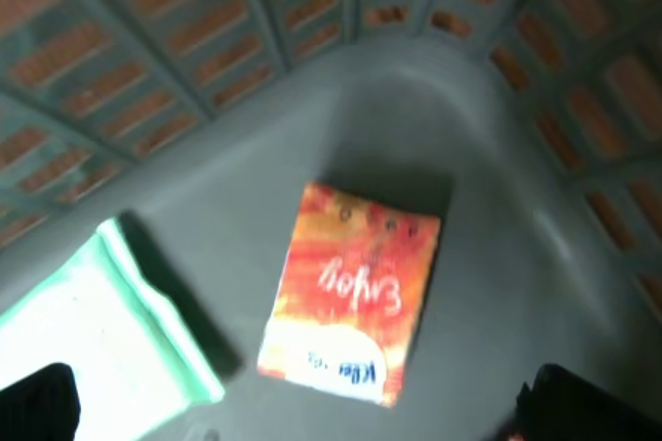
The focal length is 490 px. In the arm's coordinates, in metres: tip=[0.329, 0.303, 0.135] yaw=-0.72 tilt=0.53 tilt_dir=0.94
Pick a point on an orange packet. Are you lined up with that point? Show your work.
Orange packet: pixel (342, 324)
Spot straight below the gripper: (306, 327)
Offset right in the image ≈ 0.014 m
Offset up in the image ≈ 0.001 m
Image right, in the arm's axes = (cos(yaw), sin(yaw)) = (cos(-0.72), sin(-0.72)) = (0.752, -0.659)
Image up, in the arm's axes = (-sin(yaw), cos(yaw)) = (0.659, 0.752)
Move = offset right * image right + offset up * image up = 0.014 * (0.752, -0.659) + 0.001 * (0.659, 0.752) = (0.011, -0.008) m
Target = tip + move = (0.329, 0.303) + (0.011, -0.008) = (0.340, 0.295) m
Distance to move = sqrt(0.011^2 + (-0.008)^2) = 0.014 m
Lined up (within 0.02 m)? 0.014 < 0.02, so yes
